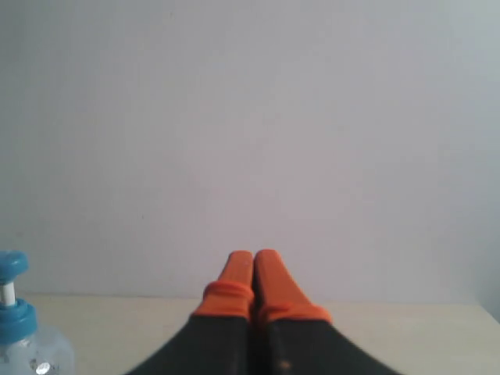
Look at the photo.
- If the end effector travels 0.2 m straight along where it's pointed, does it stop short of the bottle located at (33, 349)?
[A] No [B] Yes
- A
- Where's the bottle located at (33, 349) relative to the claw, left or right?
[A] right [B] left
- B
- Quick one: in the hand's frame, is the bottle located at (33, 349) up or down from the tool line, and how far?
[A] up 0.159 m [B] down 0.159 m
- B
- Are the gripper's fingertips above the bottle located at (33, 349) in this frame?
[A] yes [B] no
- A
